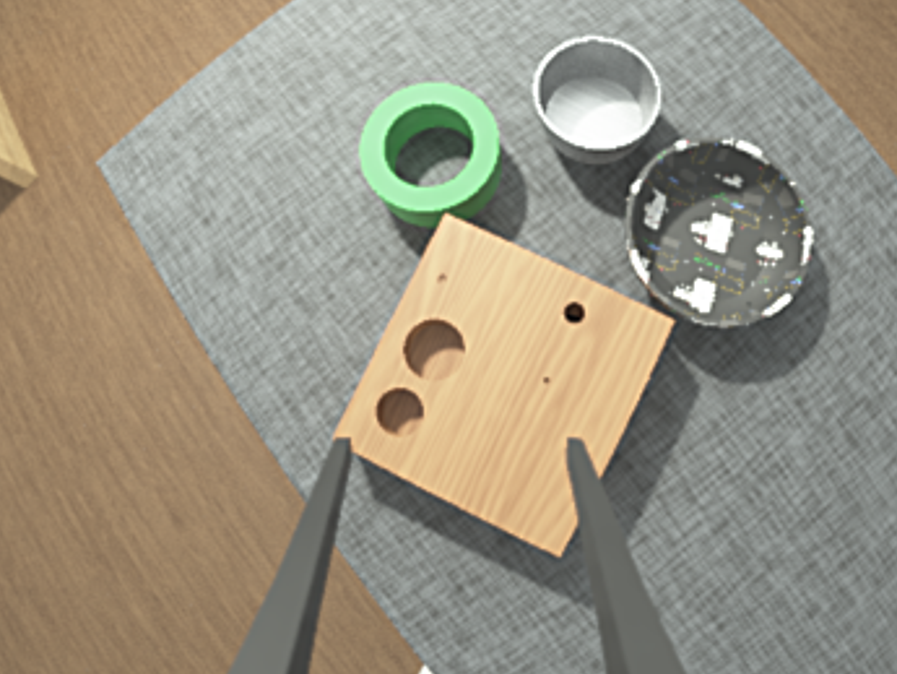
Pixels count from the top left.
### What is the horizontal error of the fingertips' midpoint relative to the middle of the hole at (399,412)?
8.8 cm

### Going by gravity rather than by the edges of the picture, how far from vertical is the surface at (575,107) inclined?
90 degrees

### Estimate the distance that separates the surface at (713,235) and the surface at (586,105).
16.0 cm

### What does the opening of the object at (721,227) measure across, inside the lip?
14.7 cm

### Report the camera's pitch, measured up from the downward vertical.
11 degrees

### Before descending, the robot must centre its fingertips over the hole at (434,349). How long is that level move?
8.7 cm

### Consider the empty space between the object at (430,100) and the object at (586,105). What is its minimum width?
3.6 cm

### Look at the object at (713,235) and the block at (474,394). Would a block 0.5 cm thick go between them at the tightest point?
Yep

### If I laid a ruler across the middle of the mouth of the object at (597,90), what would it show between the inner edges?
9.9 cm

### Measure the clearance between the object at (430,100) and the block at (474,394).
0.8 cm

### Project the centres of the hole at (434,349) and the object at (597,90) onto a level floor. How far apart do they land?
24.7 cm

